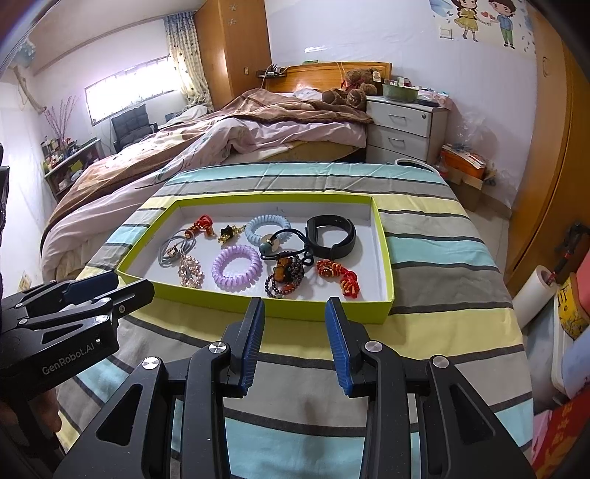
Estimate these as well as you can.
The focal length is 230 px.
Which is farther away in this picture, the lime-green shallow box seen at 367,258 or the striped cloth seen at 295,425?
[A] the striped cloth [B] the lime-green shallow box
B

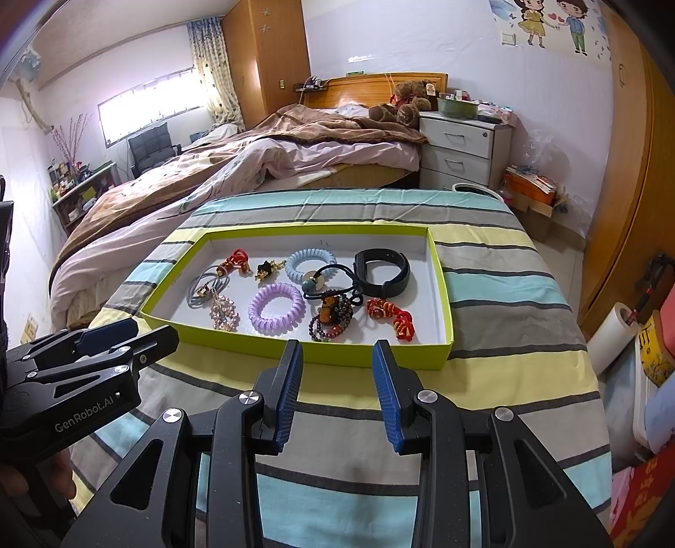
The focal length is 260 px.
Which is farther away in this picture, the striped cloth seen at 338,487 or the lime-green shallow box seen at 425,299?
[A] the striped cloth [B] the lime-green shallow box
B

